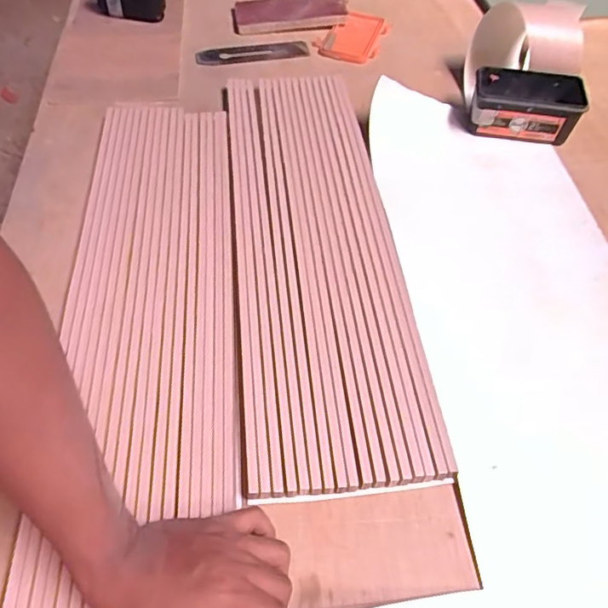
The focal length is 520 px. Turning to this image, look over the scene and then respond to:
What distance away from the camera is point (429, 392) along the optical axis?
482 millimetres

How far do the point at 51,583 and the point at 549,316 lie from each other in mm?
544

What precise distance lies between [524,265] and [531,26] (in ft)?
1.203

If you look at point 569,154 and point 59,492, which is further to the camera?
point 569,154

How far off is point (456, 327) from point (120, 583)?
46.3 cm

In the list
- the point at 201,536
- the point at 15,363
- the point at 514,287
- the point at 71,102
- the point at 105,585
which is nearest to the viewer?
the point at 15,363

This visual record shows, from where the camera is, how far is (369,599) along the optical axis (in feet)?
1.297

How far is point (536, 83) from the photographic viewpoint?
745 mm

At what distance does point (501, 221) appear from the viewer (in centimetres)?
66.1

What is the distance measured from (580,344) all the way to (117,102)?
68.5 cm

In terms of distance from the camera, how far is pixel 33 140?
71.1 cm

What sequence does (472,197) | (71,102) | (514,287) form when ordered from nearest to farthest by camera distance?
(514,287), (472,197), (71,102)

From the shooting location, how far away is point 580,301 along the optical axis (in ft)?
1.924

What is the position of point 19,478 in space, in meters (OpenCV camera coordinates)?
(-0.170, 0.104, 0.312)

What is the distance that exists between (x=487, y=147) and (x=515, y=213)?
123mm

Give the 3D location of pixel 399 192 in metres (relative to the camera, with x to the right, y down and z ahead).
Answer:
(0.134, -0.155, 0.732)

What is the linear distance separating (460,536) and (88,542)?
0.284 metres

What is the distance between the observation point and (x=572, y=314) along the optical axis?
1.916 feet

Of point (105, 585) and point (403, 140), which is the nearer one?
point (105, 585)

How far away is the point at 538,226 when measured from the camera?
0.652 meters

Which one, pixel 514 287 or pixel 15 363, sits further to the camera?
pixel 514 287

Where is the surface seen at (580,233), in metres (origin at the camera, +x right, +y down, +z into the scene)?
(0.332, -0.084, 0.628)

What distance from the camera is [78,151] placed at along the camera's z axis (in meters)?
0.683
